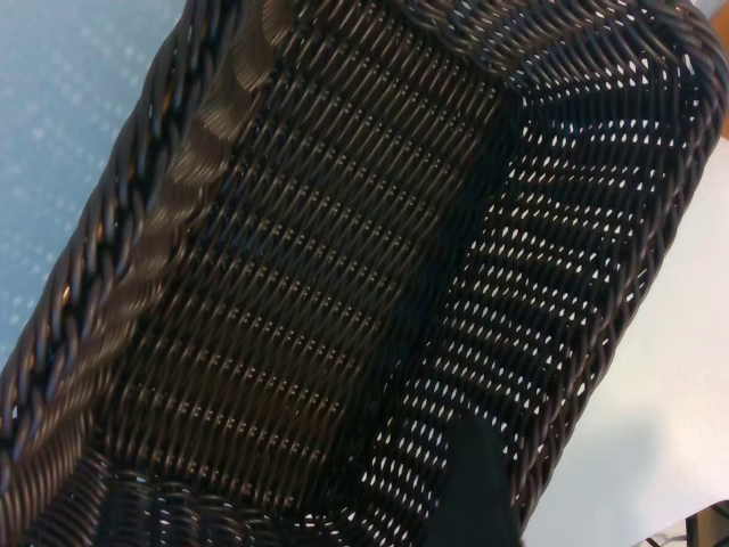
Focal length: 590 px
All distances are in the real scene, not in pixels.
* **point (350,188) to point (280,150) straight line:** 1.2in
* **point (305,101) camera distance:** 8.2in
* **point (280,150) distance to camera:** 8.2in
